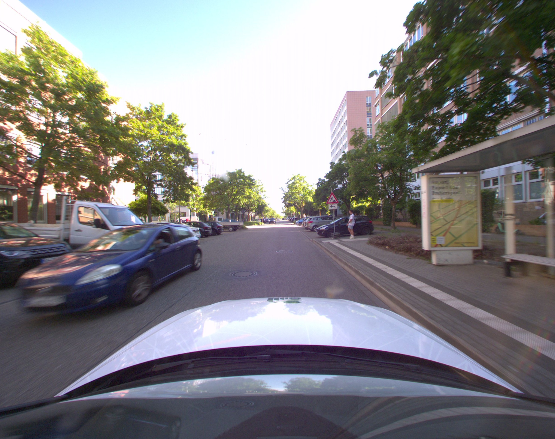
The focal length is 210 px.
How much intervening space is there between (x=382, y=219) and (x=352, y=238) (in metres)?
18.2

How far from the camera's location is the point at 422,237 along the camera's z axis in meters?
5.37

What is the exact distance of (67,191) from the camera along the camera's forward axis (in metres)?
17.5

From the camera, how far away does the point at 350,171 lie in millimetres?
16426

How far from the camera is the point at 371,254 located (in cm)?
707

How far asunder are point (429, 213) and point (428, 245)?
80 centimetres

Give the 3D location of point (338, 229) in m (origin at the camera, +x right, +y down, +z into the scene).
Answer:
(3.87, 0.72, 14.11)

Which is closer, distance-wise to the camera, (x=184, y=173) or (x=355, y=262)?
(x=355, y=262)

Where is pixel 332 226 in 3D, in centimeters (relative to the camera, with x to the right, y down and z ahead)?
(350, 53, 1427)

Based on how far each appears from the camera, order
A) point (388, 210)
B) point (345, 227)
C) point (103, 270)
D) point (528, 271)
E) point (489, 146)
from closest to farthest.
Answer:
point (489, 146), point (103, 270), point (528, 271), point (345, 227), point (388, 210)

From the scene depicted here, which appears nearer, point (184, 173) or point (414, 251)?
point (414, 251)

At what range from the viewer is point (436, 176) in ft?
17.1

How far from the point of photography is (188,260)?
5776 millimetres

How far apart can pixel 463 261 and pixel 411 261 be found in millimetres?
1137

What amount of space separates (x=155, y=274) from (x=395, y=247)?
24.5ft

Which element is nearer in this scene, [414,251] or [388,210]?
[414,251]

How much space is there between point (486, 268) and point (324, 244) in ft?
20.8

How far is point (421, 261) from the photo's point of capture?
18.7 feet

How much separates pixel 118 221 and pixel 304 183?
43.8 metres

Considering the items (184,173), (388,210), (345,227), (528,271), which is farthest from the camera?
(388,210)

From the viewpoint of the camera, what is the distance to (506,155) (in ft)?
13.6

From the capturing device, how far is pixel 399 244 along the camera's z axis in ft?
24.4

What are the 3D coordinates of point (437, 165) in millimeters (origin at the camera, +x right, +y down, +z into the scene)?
(3806, -1271, 5064)
